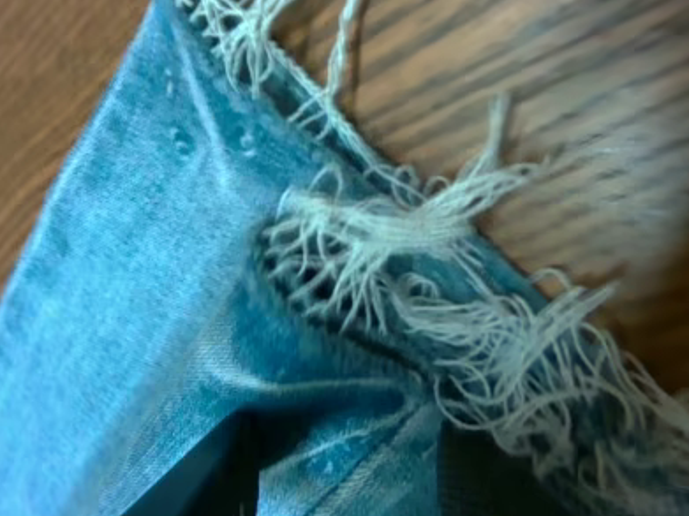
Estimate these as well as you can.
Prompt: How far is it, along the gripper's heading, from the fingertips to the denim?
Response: 0.037 m.

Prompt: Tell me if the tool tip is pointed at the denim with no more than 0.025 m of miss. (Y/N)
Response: N.

